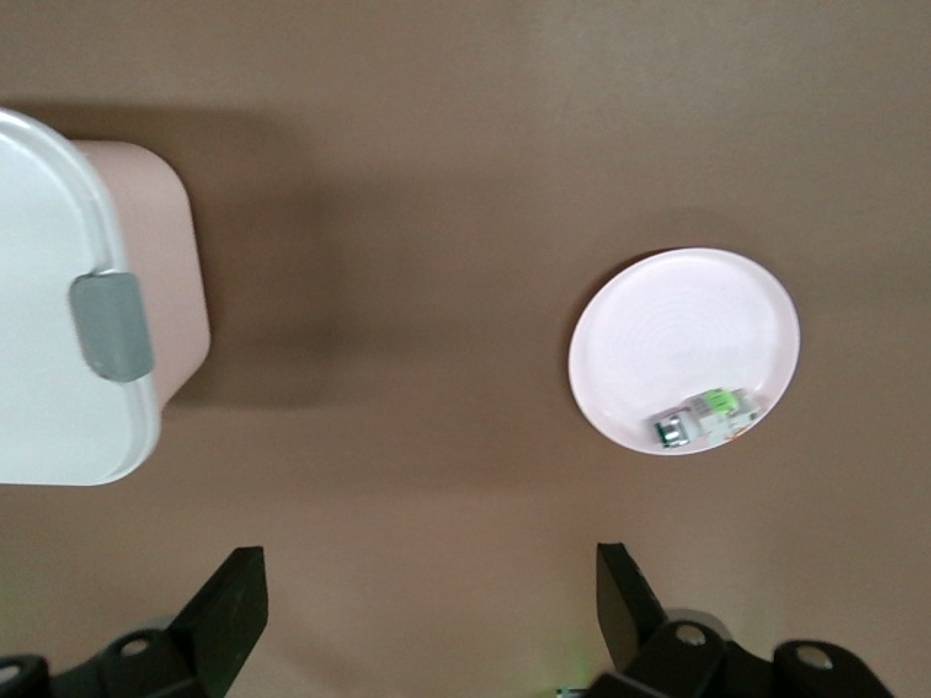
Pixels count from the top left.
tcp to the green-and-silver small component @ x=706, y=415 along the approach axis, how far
~29.7 cm
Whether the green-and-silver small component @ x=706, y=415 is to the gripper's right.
Yes
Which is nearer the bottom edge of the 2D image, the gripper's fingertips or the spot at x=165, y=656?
The spot at x=165, y=656
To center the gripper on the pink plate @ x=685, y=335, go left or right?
Right
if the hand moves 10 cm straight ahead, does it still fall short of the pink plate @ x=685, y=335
Yes
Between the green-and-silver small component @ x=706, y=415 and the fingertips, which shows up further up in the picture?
The green-and-silver small component @ x=706, y=415
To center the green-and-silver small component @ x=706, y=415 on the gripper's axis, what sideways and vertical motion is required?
21.0 cm to the right, 2.8 cm down
